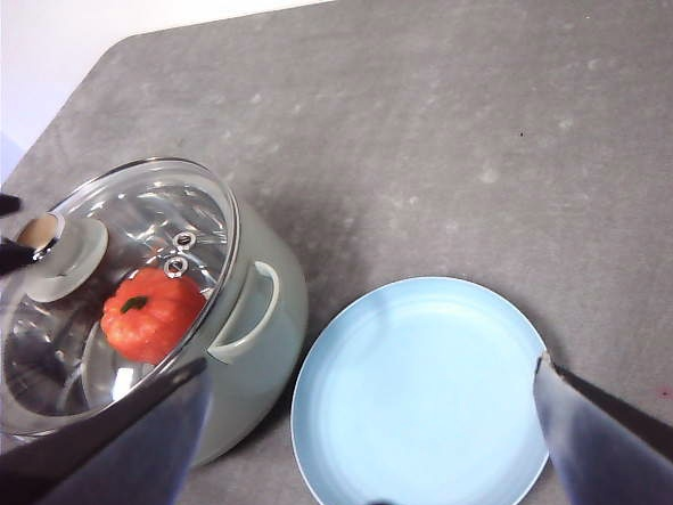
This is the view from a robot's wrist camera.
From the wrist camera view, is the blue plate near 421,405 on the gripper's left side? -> No
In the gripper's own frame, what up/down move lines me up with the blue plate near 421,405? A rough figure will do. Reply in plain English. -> The TCP, moving up or down in the gripper's own frame to center on the blue plate near 421,405, needs to go 7 inches down.
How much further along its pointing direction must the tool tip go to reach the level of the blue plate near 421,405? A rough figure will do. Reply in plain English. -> Depth-wise, along the approach, the blue plate near 421,405 lies in front of the fingers by 8 inches.
